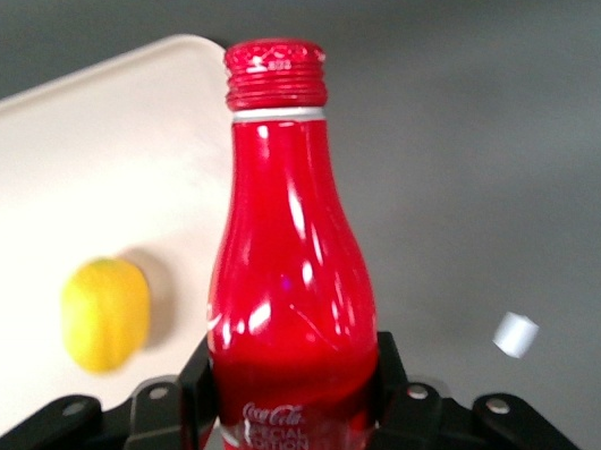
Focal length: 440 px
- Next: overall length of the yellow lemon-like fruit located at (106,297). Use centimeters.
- 7.2 cm
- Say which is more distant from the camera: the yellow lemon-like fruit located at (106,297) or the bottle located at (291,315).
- the yellow lemon-like fruit
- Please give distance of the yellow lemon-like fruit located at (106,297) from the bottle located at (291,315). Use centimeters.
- 20.6 cm
